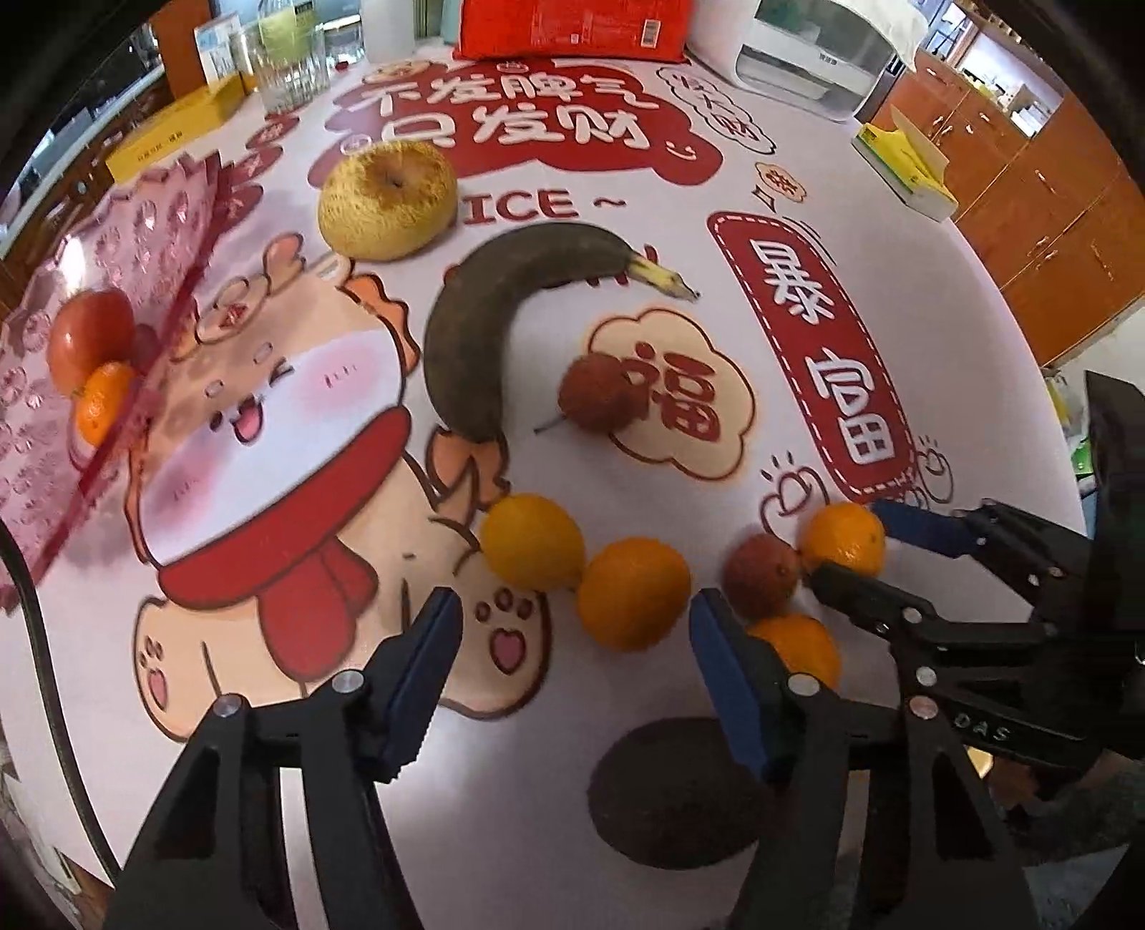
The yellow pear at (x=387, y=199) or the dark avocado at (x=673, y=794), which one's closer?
The dark avocado
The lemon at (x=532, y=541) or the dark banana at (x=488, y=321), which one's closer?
The lemon
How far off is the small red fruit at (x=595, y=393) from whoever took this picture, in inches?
Roughly 6 inches
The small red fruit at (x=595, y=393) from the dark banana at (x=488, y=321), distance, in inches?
Roughly 2 inches
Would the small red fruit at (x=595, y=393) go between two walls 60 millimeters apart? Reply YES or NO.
YES
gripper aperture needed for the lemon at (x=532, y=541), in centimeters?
Roughly 4 centimeters
